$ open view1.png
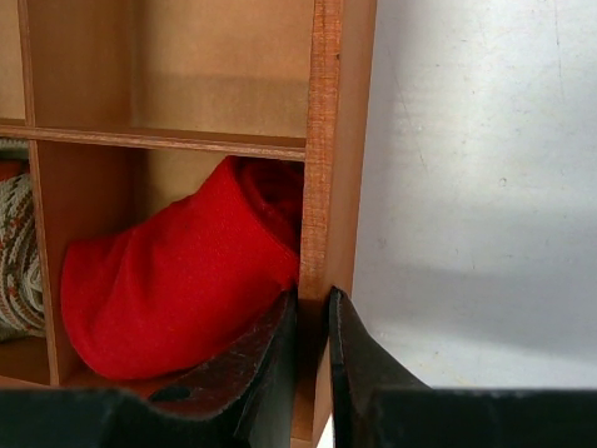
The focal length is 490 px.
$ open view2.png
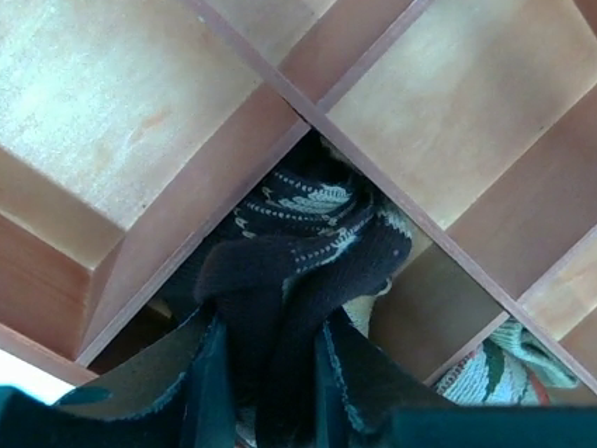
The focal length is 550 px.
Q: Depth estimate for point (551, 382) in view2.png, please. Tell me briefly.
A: Estimated at 19.6 cm.
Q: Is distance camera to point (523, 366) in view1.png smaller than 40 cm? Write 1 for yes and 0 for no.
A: 1
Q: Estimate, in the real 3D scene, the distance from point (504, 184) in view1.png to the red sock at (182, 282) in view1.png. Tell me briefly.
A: About 10.5 cm, straight-line.
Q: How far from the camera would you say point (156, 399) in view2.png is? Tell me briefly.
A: Looks like 7.2 cm.
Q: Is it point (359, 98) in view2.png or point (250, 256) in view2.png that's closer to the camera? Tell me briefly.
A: Closer: point (250, 256) in view2.png
